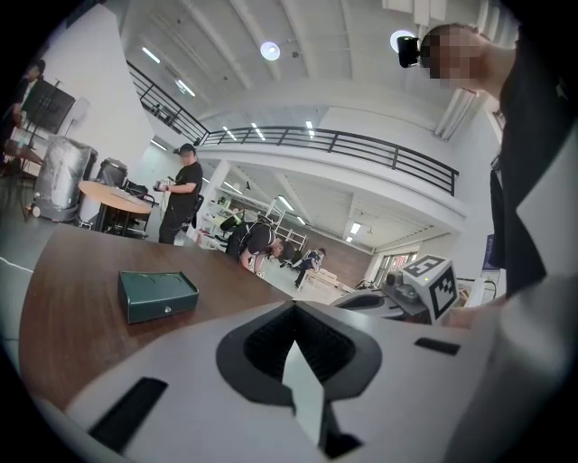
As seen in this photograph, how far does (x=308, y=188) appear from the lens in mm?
3639

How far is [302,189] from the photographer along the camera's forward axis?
380.3cm

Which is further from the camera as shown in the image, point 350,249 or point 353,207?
point 350,249

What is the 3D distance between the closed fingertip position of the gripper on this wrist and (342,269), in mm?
6171

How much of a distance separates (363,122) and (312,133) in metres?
1.211

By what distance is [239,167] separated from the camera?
3953 mm

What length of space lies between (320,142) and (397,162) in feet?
5.159

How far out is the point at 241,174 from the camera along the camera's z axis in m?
4.129

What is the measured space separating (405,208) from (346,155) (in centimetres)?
141.3

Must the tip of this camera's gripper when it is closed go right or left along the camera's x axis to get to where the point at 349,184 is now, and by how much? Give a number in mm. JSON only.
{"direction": "right", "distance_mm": 925}

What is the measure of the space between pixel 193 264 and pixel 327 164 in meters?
2.361

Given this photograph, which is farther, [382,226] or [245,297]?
[382,226]

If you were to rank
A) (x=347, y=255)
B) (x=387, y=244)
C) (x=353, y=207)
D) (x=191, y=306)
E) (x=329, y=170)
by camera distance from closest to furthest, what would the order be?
1. (x=191, y=306)
2. (x=329, y=170)
3. (x=353, y=207)
4. (x=387, y=244)
5. (x=347, y=255)

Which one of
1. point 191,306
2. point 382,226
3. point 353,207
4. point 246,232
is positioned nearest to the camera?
point 191,306

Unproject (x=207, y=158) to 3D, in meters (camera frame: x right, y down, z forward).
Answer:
(-2.508, -2.219, 3.412)

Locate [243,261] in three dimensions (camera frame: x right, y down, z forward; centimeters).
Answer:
(-50.6, 30.6, 138.2)

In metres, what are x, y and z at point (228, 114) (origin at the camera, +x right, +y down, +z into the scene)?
(-2.859, -5.368, 4.700)

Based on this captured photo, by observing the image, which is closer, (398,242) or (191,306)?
(191,306)

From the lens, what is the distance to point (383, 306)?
0.529ft

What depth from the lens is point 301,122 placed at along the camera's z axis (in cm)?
447.1

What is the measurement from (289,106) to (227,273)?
559.3cm

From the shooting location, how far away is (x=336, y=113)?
2.617 metres

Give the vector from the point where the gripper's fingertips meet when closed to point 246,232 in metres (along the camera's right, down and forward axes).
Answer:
(-0.510, -0.054, 1.364)

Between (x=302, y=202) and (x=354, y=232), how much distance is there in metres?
2.041

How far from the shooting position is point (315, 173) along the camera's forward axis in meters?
2.218

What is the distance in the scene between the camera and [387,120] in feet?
7.156

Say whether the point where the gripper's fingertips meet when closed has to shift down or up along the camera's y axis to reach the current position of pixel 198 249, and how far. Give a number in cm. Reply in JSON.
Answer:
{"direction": "down", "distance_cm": 7.5}
